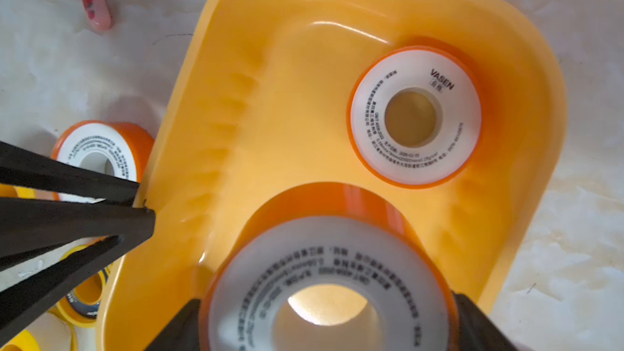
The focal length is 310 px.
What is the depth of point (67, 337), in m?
0.241
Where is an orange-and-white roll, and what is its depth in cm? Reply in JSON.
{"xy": [272, 296], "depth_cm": 7.3}
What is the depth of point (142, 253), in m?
0.171
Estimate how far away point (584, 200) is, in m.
0.179
